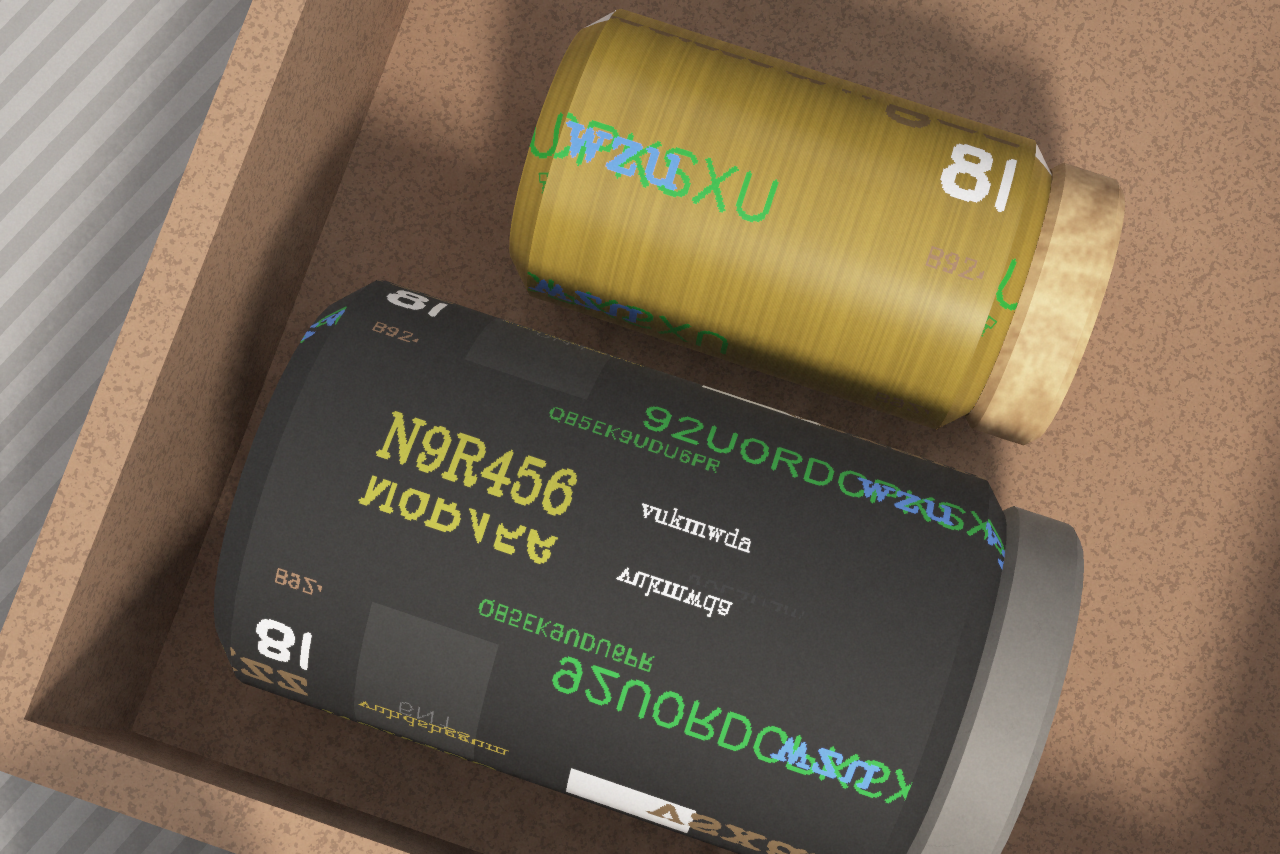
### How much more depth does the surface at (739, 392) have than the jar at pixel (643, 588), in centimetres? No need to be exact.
9 centimetres more distance.

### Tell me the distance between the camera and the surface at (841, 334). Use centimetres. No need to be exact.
Maybe 37 centimetres.

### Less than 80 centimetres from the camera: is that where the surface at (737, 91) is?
yes

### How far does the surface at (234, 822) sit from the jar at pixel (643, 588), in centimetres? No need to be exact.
Around 8 centimetres, point to point.

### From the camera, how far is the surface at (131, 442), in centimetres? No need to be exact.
35 centimetres or so.

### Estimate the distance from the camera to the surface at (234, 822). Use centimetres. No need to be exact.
About 33 centimetres from the camera.

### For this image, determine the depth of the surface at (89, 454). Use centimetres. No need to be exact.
35 centimetres.

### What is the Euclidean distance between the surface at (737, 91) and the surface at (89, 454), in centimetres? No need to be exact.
Somewhere around 14 centimetres.

